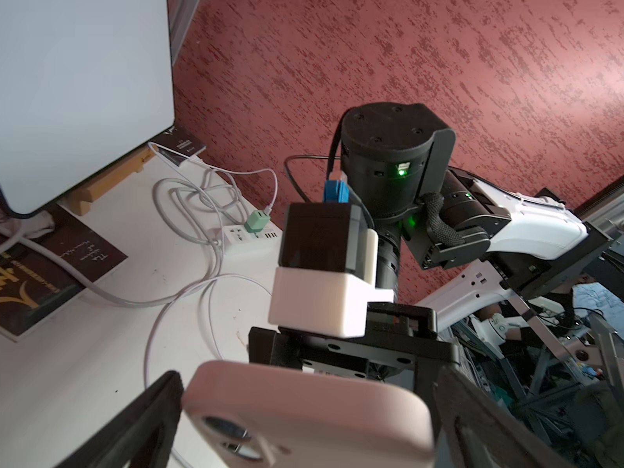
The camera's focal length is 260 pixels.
How much distance separates the camera from the spot at pixel (63, 179)? Answer: 0.334 meters
Does this frame include the dark sheet? (Y/N) Answer: Y
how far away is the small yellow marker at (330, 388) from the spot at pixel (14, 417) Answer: There isn't a small yellow marker in this view.
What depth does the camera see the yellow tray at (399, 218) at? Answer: I can't spot any yellow tray.
